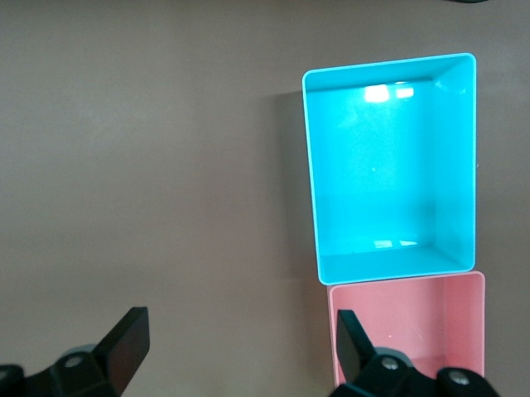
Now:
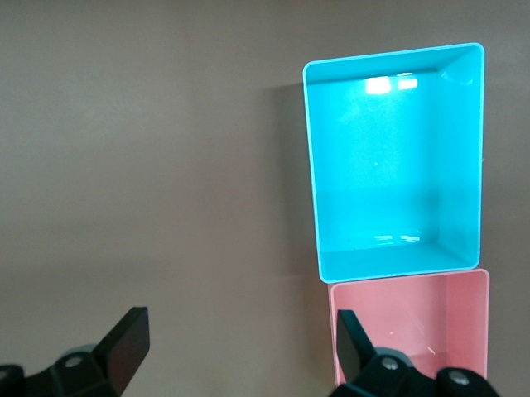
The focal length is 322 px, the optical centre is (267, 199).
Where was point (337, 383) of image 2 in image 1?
[336, 384]
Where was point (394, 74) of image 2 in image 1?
[392, 83]
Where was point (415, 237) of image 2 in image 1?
[413, 242]
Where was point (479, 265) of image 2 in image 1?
[475, 268]
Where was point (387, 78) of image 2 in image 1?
[385, 87]
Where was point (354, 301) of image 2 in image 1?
[352, 303]
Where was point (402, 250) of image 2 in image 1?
[400, 253]
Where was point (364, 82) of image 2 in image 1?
[363, 90]
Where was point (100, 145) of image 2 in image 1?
[105, 151]
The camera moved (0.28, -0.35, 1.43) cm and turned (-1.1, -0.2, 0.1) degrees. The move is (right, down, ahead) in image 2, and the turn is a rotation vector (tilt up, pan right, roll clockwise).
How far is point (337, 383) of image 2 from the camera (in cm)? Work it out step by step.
Same point in image 1: (336, 384)
Lens distortion: small
Corrected for the turn = (336, 384) rotated by (1.1, 0.2, -0.1) degrees = (337, 376)
Shift in y = 376 − 383 = -7 px, too small to triangulate
Depth ≈ 60.3 cm
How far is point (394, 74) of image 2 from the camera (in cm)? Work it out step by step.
Same point in image 1: (392, 83)
Lens distortion: small
Corrected for the turn = (392, 83) rotated by (1.1, 0.2, -0.1) degrees = (394, 76)
Shift in y = 76 − 74 = 2 px, too small to triangulate
Depth ≈ 52.4 cm
